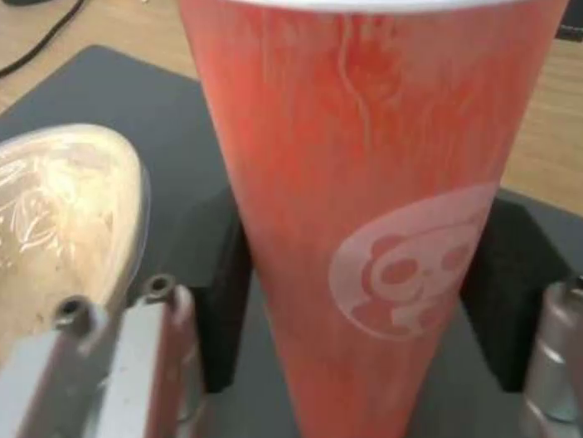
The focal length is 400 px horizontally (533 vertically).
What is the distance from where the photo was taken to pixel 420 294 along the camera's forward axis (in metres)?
0.086

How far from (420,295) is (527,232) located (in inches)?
1.36

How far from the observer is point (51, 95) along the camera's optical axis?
388 millimetres

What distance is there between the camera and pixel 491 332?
9.7 centimetres

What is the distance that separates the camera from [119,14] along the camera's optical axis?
473 mm

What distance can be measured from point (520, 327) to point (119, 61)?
1.356 ft

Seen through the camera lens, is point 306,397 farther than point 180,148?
No

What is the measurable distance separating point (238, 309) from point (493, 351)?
0.206 feet

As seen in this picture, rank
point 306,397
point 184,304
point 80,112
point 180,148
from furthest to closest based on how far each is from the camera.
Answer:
point 80,112 → point 180,148 → point 306,397 → point 184,304

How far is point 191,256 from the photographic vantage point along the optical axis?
0.313 ft

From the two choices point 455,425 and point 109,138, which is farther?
point 109,138

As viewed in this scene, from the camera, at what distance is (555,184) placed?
0.242 m

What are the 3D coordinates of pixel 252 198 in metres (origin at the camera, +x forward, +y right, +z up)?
(0.080, -0.008, 0.003)

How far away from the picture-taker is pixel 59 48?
1.464ft

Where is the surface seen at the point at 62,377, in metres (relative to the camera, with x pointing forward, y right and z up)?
(0.072, -0.039, -0.020)

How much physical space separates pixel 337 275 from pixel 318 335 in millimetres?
22

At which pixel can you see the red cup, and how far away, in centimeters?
(364,197), 6.5 centimeters

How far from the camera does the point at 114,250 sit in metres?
0.179
